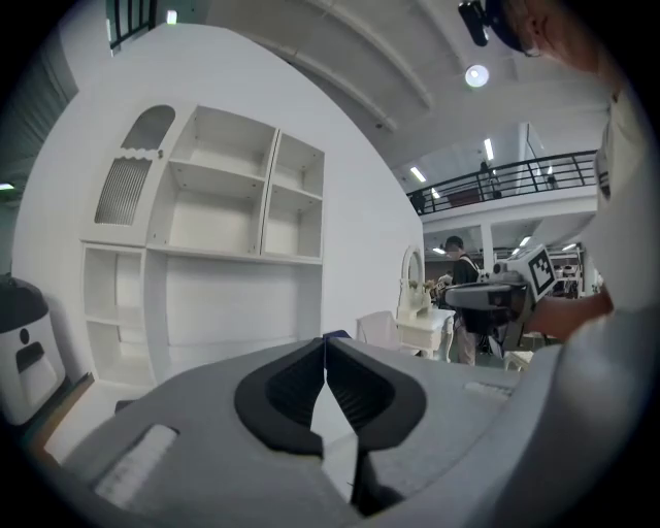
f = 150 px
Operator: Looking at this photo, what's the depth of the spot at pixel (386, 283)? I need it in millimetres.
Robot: 1453
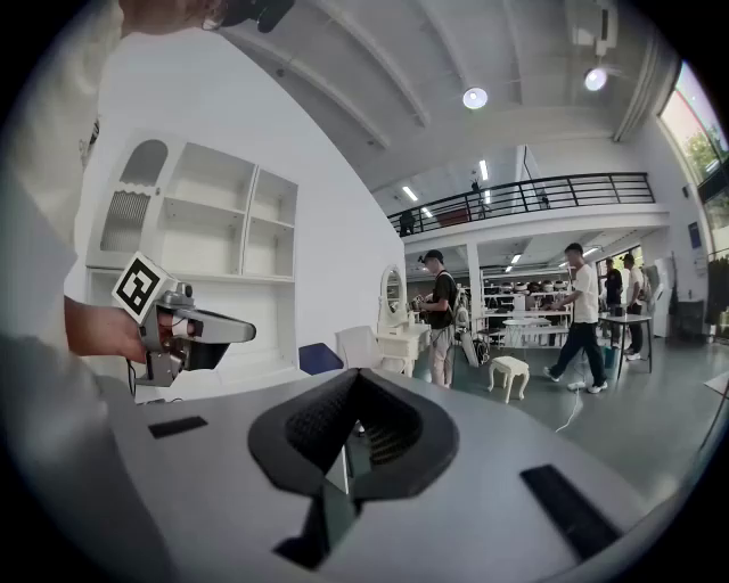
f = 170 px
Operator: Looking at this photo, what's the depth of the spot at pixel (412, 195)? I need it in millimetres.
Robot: 5403
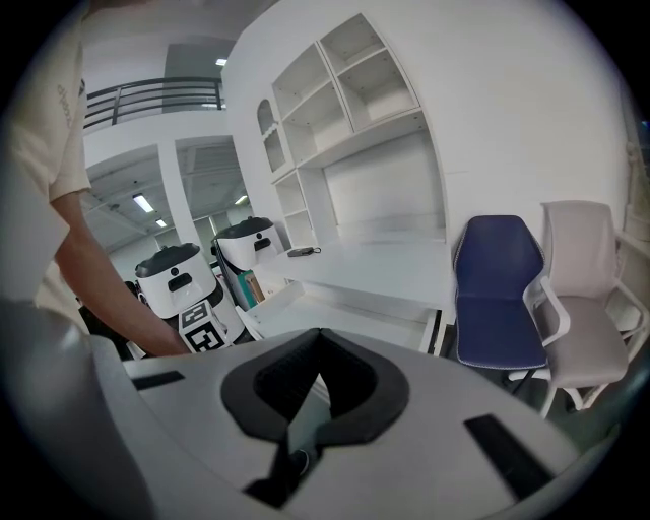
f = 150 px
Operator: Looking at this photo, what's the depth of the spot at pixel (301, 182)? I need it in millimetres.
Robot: 873
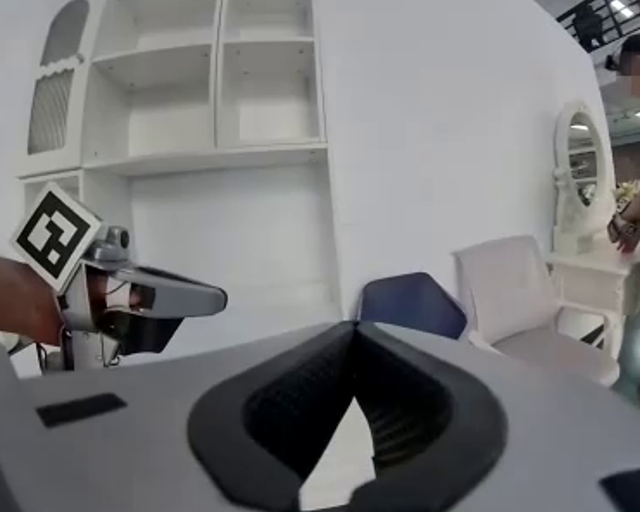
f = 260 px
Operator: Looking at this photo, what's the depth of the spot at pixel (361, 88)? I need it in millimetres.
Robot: 822
